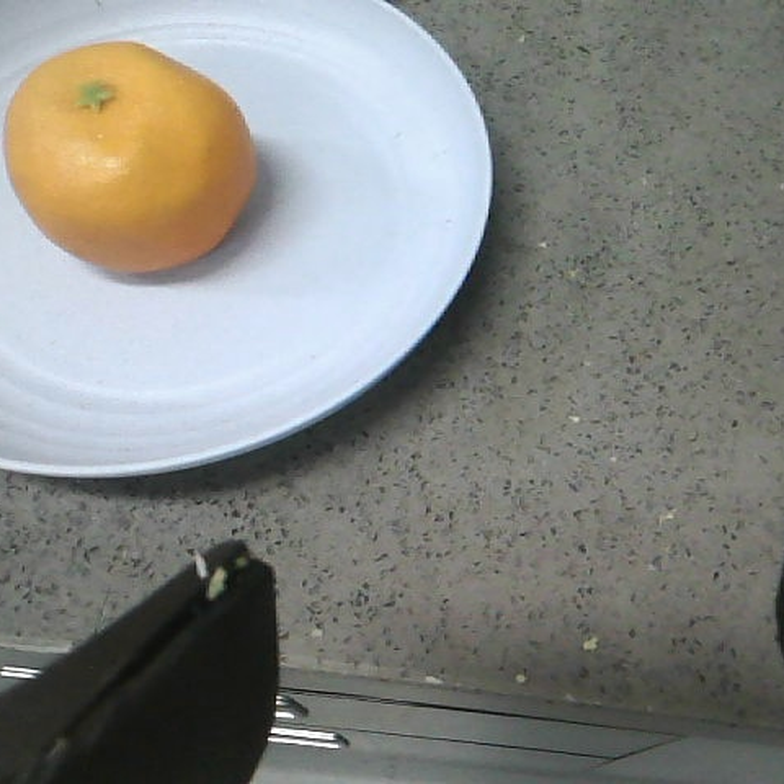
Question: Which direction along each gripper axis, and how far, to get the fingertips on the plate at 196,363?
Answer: Move the gripper 10.8 cm left, 2.2 cm down and 15.7 cm forward.

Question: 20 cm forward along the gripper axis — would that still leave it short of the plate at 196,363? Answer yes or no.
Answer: no

